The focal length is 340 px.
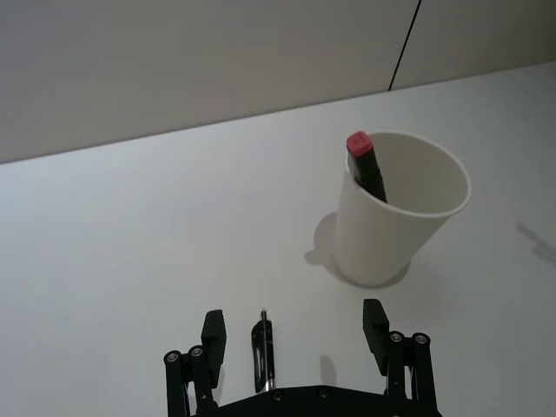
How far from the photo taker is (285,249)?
1.041 ft

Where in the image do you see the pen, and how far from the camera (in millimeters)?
[262,354], 241 millimeters

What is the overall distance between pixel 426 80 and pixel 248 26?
0.319 metres

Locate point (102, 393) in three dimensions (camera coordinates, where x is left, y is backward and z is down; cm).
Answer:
(12.0, -23.0, 12.9)

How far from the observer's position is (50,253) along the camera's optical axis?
11.31 inches

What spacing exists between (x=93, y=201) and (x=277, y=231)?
17.9 cm

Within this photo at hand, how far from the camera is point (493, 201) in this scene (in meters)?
0.388

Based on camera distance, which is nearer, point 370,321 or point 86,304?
point 370,321

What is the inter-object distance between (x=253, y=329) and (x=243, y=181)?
0.161 meters

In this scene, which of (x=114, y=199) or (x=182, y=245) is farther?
(x=114, y=199)

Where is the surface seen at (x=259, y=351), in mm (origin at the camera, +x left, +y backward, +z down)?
(14, -244, 106)

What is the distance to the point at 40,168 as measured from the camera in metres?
0.345

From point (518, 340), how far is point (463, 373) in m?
0.062

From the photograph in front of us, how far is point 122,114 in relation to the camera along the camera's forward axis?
1.208 ft

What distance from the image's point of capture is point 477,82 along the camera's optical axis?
56.5 cm

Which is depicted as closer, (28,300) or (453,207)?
(453,207)

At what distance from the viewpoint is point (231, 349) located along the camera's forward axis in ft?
0.843

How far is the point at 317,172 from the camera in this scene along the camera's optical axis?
0.385 meters
